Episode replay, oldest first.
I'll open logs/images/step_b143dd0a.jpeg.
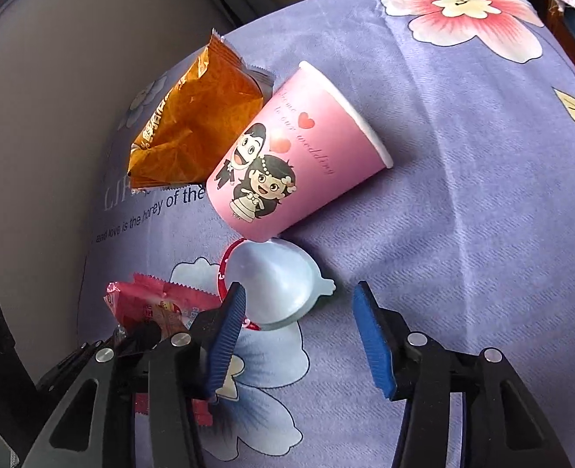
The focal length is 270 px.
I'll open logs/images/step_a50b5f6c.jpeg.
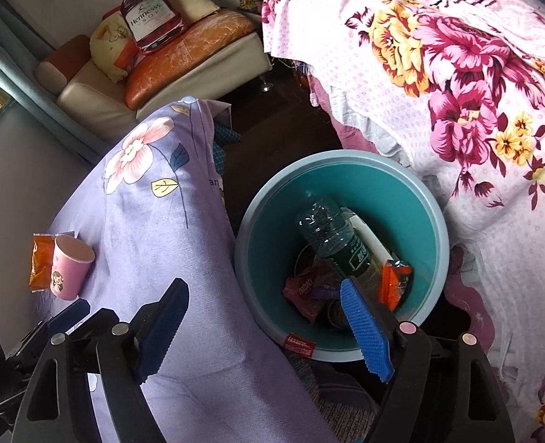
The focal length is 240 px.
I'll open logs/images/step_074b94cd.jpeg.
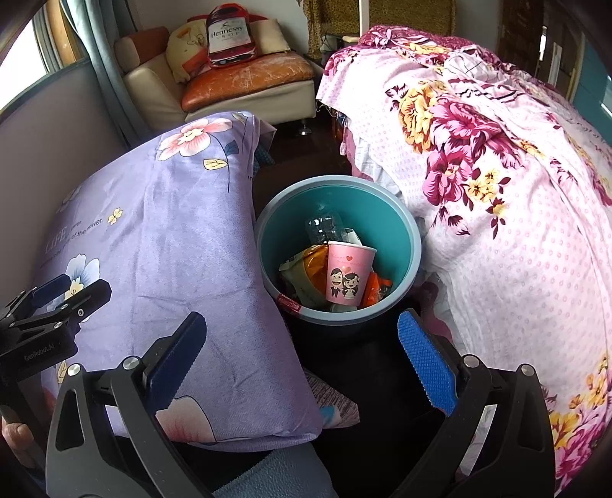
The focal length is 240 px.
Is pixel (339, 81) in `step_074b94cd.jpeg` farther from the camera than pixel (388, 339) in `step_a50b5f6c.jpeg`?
yes

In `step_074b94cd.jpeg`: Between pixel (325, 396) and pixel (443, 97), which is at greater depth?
pixel (443, 97)

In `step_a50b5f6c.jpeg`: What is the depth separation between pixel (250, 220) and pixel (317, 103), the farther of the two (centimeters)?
30.9

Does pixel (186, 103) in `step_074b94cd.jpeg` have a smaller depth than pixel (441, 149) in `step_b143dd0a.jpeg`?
no

